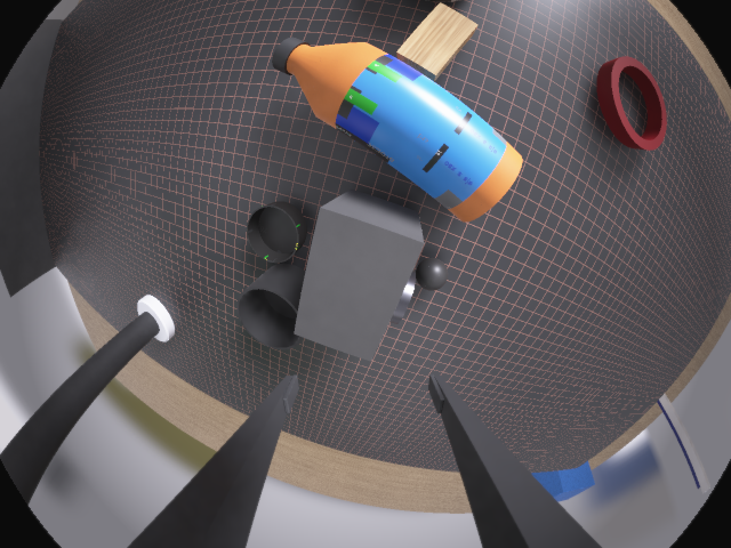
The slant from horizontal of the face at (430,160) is 27 degrees.
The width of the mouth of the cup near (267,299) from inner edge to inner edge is 3 inches.
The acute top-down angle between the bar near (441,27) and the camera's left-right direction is 56 degrees.
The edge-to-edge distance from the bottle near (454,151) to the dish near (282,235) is 3 inches.
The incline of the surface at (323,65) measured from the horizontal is 29 degrees.
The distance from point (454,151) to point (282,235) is 7 inches.
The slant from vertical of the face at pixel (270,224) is 90 degrees.
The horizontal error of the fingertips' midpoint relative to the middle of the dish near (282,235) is 4 inches.
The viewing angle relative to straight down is 28 degrees.
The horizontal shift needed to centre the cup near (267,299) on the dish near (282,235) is 3 inches.
